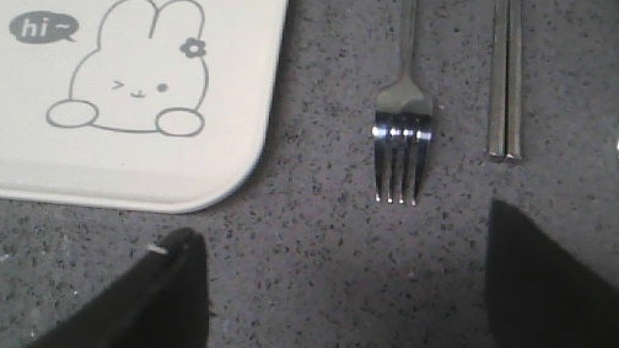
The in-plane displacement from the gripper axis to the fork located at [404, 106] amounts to 24 mm to the right and 22 mm down.
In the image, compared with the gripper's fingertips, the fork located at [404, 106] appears higher.
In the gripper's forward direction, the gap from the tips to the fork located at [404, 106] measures 143 mm.
